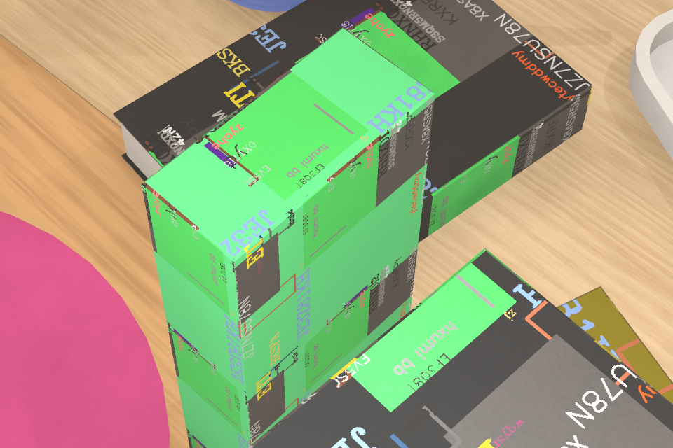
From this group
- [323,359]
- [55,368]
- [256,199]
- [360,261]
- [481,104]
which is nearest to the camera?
[256,199]

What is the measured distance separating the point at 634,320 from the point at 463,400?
1.174ft

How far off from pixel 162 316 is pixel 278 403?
120mm

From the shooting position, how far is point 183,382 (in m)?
0.482

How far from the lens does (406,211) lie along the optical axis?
44.7 cm

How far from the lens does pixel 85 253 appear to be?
587 mm

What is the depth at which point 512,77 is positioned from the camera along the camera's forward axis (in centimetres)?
60.4

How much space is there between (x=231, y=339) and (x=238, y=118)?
0.223 feet

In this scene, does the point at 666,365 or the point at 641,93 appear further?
the point at 641,93

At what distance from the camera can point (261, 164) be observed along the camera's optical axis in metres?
0.389

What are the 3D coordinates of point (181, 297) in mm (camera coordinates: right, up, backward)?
(-48, -23, -424)

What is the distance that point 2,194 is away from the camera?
1.983ft

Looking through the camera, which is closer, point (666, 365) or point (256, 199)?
point (256, 199)

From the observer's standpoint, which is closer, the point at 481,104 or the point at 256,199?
the point at 256,199

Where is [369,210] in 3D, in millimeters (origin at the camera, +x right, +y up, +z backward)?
(10, 4, -422)

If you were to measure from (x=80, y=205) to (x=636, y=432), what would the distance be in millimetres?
412

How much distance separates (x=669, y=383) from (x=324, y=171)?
0.371ft

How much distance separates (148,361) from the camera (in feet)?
1.750

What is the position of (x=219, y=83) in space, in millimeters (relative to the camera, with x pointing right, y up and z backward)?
(-52, 62, -599)

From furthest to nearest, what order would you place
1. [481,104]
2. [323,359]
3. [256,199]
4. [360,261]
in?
[481,104], [323,359], [360,261], [256,199]

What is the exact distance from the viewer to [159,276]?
0.426 m

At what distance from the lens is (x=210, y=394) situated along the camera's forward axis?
1.531 feet
